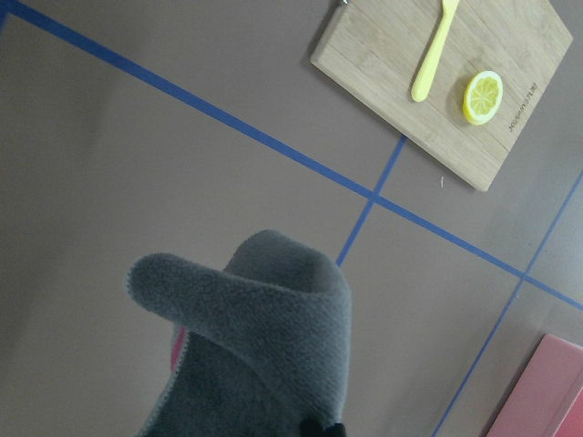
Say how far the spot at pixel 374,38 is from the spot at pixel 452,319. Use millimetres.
450 millimetres.

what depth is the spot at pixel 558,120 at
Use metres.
0.636 metres.

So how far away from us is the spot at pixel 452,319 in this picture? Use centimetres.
66.9 centimetres.

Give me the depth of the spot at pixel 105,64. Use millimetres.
339 millimetres.

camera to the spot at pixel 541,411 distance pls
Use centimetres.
77.9 centimetres.

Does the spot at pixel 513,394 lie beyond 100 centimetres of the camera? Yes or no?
No.

